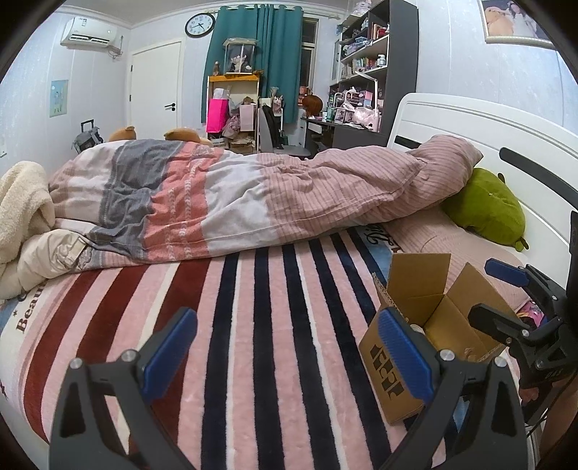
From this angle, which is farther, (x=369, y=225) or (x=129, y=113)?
(x=129, y=113)

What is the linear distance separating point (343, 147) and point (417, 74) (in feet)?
2.790

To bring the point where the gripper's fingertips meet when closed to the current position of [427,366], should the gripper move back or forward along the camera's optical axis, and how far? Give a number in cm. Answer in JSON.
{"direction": "back", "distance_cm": 6.9}

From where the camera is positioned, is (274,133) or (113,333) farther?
(274,133)

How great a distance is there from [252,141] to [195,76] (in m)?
1.263

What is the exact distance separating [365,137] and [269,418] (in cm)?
152.6

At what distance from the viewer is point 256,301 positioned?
1.319 feet

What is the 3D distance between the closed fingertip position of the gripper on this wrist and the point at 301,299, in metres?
0.296

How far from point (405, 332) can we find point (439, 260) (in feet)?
0.868

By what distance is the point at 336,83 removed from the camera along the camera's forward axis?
206.7 centimetres

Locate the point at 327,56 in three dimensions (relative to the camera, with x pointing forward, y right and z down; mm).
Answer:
(2048, 498, -2417)

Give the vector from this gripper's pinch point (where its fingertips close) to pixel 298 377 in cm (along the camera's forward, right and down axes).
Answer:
(15.0, 1.6, 15.9)

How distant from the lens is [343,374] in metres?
0.287

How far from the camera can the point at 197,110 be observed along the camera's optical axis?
92.13 inches

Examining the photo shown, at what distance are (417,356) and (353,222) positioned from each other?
1.850 feet

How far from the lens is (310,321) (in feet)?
1.222

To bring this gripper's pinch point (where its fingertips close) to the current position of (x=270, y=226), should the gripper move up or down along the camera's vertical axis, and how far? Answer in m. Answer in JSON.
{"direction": "up", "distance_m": 0.075}

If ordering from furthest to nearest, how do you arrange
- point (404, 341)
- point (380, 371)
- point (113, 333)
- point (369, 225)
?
1. point (369, 225)
2. point (113, 333)
3. point (380, 371)
4. point (404, 341)

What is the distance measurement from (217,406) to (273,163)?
0.647 meters

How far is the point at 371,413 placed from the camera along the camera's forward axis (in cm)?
22.7

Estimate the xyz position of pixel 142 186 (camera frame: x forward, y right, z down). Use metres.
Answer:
(0.505, -0.404, -0.162)

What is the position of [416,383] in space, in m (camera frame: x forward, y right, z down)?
(0.065, 0.051, 0.055)

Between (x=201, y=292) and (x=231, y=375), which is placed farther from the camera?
(x=201, y=292)

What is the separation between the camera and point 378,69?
1.144m

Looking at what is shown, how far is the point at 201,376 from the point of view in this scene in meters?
0.261

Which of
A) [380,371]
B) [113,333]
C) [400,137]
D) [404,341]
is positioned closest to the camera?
[404,341]

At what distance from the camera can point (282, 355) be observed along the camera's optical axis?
12.30 inches
